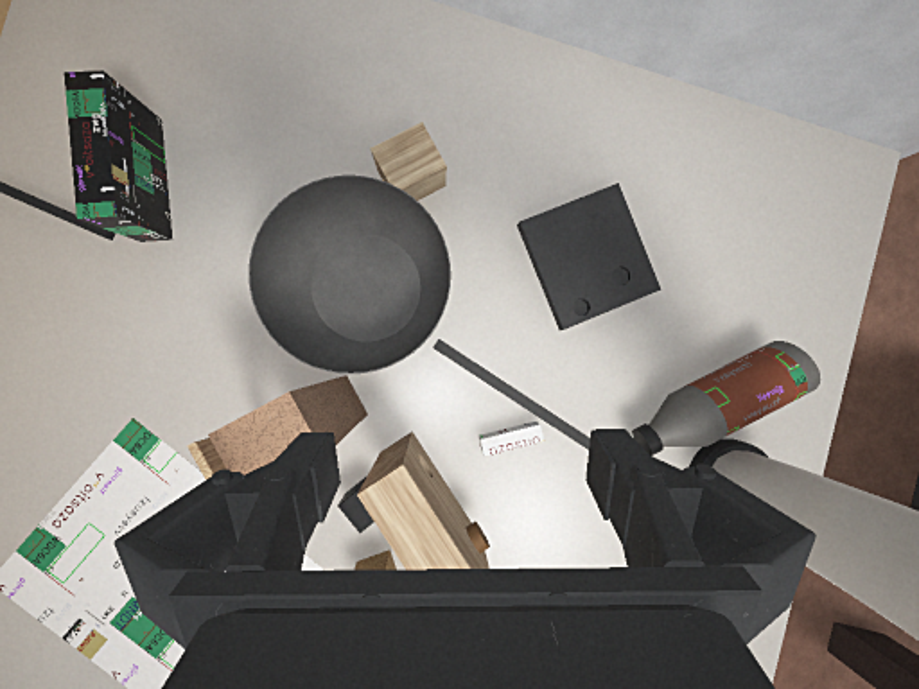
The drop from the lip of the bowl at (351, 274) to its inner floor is 7.2 cm.
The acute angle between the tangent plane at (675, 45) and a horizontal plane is 90°.
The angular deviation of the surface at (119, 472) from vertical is 90°.
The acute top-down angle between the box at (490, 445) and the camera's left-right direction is 13°.
